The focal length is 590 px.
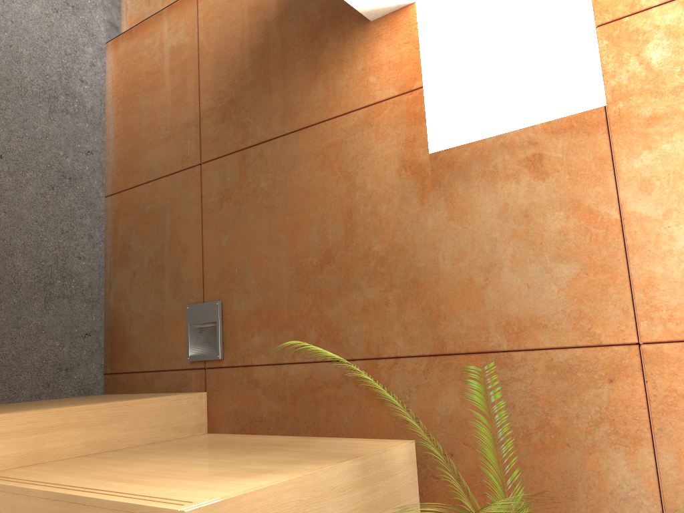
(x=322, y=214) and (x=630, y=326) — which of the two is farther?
(x=322, y=214)

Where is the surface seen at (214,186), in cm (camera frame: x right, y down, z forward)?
(-60, -33, 279)

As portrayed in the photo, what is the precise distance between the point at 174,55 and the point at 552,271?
7.34ft

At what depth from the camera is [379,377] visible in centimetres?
216

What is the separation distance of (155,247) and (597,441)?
2.20 meters

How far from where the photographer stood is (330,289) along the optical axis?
2.33m

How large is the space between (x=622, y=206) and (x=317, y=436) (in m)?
1.36

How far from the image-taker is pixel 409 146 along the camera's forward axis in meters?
2.18

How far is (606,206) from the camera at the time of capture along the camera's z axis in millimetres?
1762

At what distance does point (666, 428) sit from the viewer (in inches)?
63.6

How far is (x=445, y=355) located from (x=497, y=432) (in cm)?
37

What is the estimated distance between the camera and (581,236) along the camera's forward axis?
70.7 inches

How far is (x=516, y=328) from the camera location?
188cm

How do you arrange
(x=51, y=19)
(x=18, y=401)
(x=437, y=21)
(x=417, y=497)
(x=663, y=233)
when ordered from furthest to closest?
1. (x=51, y=19)
2. (x=18, y=401)
3. (x=437, y=21)
4. (x=417, y=497)
5. (x=663, y=233)

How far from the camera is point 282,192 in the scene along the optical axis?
2.53 metres

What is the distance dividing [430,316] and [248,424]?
97cm

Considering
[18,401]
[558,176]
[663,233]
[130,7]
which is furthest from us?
[130,7]

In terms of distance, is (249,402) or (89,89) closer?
(249,402)

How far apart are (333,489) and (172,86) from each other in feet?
7.34

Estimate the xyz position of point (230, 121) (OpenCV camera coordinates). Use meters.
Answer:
(-0.52, -0.63, 2.77)

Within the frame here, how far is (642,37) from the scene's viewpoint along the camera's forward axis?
5.75 ft

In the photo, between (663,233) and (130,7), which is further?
(130,7)

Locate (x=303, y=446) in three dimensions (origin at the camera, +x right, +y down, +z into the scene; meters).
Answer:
(-0.13, 0.66, 2.06)
